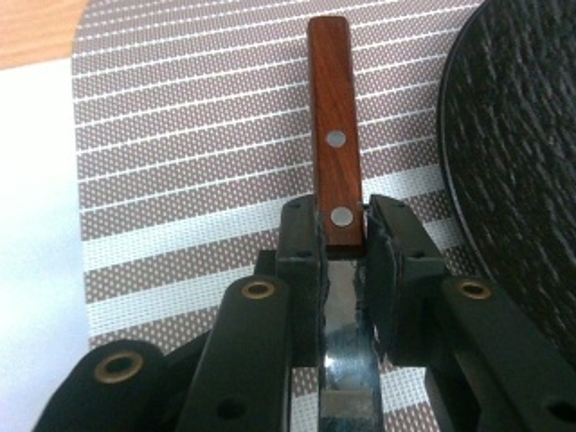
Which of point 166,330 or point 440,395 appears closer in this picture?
point 440,395

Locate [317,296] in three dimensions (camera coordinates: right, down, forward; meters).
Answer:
(0.006, 0.016, 0.078)

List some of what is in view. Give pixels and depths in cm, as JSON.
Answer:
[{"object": "placemat", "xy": [195, 116], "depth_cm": 16.3}, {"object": "plate", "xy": [573, 162], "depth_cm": 13.9}, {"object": "knife", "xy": [337, 135], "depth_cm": 10.4}]

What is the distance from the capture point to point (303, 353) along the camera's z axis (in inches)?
3.12

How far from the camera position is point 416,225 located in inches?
3.43

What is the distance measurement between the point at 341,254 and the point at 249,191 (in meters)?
0.064

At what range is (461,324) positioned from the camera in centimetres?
6.1

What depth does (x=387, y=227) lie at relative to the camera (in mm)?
86

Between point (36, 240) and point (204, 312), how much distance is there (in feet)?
0.221

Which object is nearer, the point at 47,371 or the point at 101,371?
the point at 101,371

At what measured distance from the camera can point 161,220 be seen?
0.146m

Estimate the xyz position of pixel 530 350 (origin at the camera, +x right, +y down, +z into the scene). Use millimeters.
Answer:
(35, 20, 55)

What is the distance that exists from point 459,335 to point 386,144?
0.349ft

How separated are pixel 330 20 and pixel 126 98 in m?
0.092

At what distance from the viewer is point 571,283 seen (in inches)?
4.71

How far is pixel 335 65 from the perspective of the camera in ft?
0.384

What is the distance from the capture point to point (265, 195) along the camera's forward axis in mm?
148

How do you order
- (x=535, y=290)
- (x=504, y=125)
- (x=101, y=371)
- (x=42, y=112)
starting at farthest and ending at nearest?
(x=42, y=112), (x=504, y=125), (x=535, y=290), (x=101, y=371)
